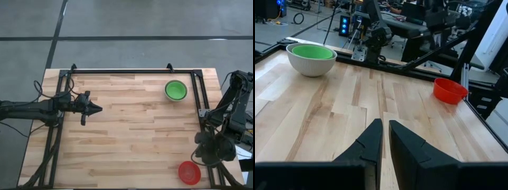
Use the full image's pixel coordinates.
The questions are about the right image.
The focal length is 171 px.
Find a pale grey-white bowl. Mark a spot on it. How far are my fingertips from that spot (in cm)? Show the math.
Where the fingertips would meet: at (386, 126), depth ≈ 11.0 cm
Pale grey-white bowl: at (310, 62), depth ≈ 47.1 cm
Forward = object depth - fingertip depth = 47.1 - 11.0 = 36.1 cm
Right of the fingertips ≈ -17.5 cm
Down from the fingertips ≈ -11.4 cm
Straight-line distance = √(forward² + right² + down²) = √(36.1² + (-17.5)² + (-11.4)²) = 41.7 cm
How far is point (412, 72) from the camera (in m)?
0.708
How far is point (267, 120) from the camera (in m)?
0.346
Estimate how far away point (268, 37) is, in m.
3.280
